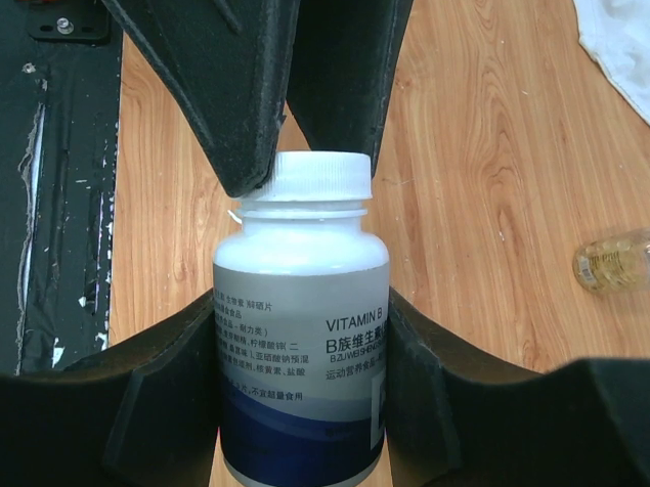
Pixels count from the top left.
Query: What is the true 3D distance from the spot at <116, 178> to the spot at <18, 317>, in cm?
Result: 13.5 cm
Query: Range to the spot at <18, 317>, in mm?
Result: 310 mm
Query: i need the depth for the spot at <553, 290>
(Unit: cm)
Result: 37.4 cm
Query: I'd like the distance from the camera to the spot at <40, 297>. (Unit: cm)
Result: 31.6 cm
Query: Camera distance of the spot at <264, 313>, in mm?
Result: 93 mm
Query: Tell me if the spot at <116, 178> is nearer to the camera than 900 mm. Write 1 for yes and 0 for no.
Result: 1
